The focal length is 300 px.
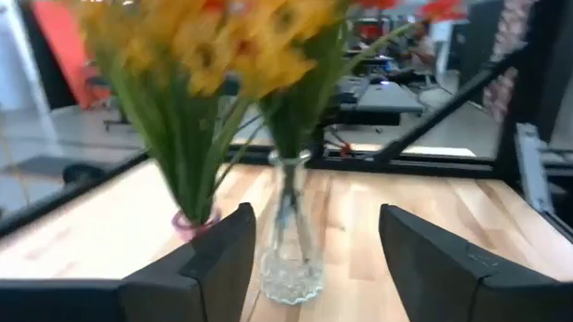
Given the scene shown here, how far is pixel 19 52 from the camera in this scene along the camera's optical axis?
4357 millimetres

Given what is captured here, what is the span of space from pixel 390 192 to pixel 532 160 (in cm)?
23.2

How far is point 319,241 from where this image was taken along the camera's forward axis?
0.385 m

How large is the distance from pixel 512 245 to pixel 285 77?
1.263 feet

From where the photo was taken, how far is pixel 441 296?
0.069 meters

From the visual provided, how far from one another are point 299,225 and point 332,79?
135mm

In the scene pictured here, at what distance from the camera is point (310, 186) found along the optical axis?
1.757ft

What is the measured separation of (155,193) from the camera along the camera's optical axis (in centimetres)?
51.5

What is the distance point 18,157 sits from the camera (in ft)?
9.925

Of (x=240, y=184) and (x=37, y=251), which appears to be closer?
(x=37, y=251)

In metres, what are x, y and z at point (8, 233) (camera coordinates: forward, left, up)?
(0.404, 0.372, -0.097)

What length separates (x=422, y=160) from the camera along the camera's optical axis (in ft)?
1.977

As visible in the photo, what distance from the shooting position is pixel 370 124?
0.900m

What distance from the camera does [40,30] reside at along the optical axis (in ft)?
14.289

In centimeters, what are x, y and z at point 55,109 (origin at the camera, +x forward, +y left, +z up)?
(484.5, 370.8, 81.9)

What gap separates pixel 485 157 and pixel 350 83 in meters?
0.679

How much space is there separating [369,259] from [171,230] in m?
0.263

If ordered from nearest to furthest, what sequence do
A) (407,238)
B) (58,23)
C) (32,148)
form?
(407,238) → (32,148) → (58,23)

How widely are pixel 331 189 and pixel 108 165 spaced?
0.425 metres

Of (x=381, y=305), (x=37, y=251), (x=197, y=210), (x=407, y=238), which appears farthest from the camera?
(x=37, y=251)

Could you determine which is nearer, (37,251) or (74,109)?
(37,251)

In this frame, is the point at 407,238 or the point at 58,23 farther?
the point at 58,23

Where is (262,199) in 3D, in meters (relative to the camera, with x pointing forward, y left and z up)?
(0.492, 0.039, -0.064)
